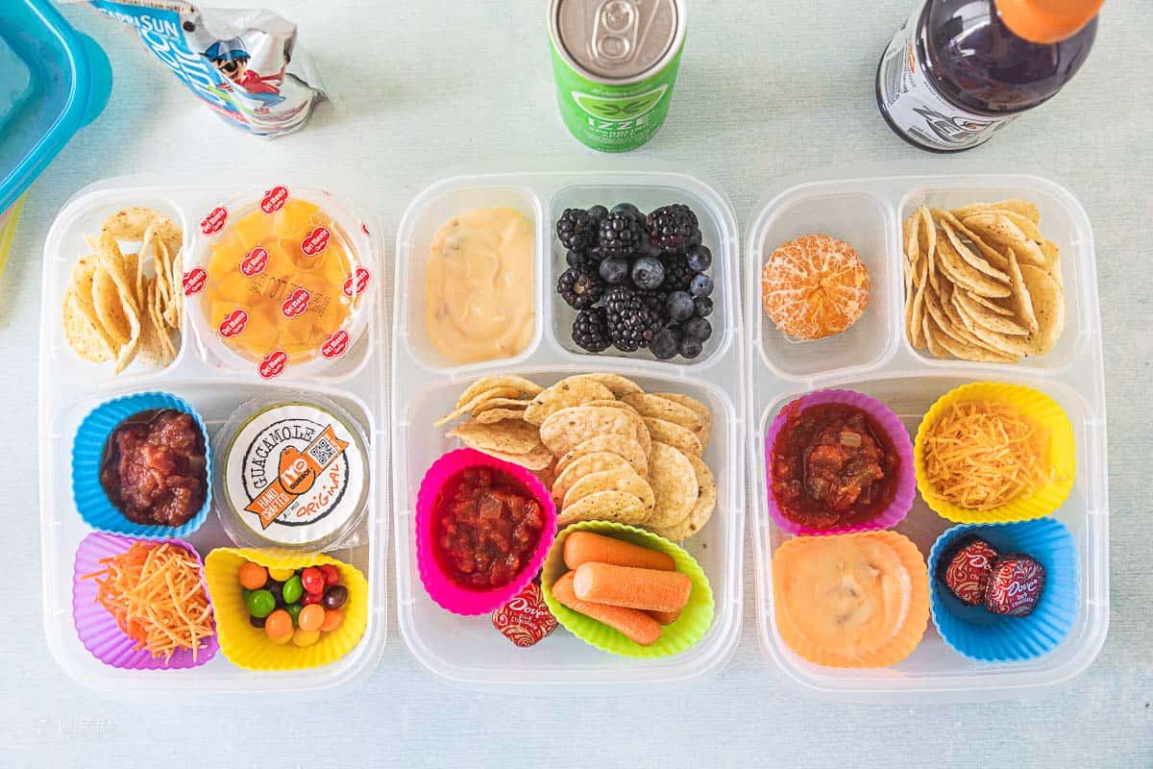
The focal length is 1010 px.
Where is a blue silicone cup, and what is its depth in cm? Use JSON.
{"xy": [999, 628], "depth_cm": 49.0}
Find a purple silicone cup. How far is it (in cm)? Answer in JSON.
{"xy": [425, 533], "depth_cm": 46.9}
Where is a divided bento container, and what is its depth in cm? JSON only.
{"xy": [911, 399], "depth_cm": 50.3}
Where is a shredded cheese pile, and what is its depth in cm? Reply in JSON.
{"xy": [156, 597], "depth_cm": 46.8}
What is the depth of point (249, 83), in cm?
45.8
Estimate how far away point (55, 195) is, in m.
0.520
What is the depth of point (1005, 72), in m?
0.408
